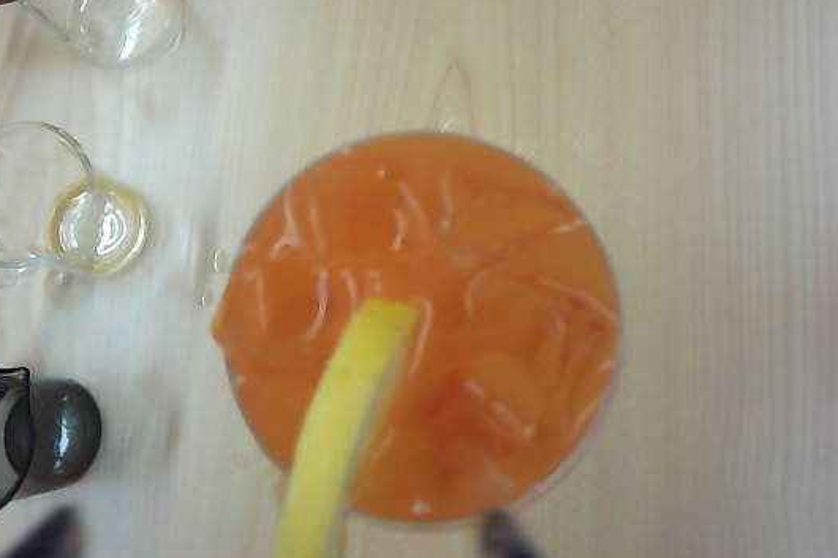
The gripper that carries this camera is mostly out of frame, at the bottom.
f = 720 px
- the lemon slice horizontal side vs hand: Right.
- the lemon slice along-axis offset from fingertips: 0.8 centimetres.
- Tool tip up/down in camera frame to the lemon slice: Up.
